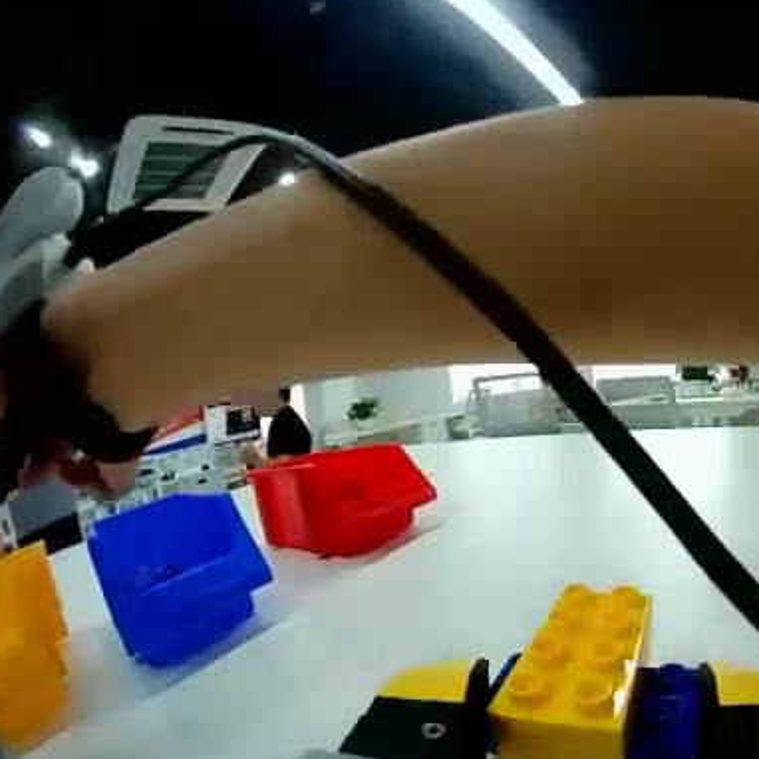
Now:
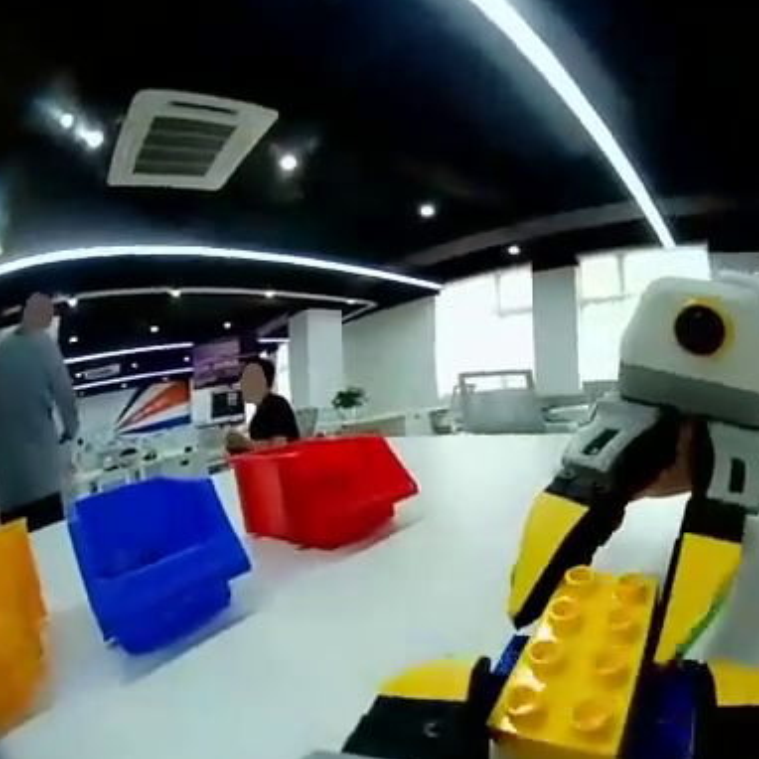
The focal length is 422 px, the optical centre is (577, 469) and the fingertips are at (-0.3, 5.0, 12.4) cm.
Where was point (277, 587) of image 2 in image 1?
[300, 596]
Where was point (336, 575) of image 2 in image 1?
[359, 581]
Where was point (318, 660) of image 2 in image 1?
[348, 668]
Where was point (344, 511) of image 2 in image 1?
[364, 520]
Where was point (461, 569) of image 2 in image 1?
[482, 571]
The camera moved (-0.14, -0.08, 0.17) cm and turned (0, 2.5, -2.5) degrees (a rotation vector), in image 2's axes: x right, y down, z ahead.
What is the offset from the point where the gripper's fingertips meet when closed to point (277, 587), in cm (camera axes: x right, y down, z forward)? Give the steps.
Match in image 1: (300, 596)
Lens distortion: too large to triangulate
Estimated depth ≈ 22.1 cm
Right of the camera ≈ -20.1 cm
Down from the camera ≈ 7.9 cm
From the fingertips = (right, down, depth) - fingertips = (-20.1, 7.9, 22.1) - (-0.3, 5.0, 12.4) = (-19.8, 2.9, 9.7) cm
Between the fingers? no
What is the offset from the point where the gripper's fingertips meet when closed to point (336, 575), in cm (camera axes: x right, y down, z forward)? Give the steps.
Match in image 1: (359, 581)
Lens distortion: too large to triangulate
Estimated depth ≈ 24.7 cm
Right of the camera ≈ -16.4 cm
Down from the camera ≈ 7.2 cm
From the fingertips = (right, down, depth) - fingertips = (-16.4, 7.2, 24.7) - (-0.3, 5.0, 12.4) = (-16.1, 2.2, 12.3) cm
Between the fingers? no
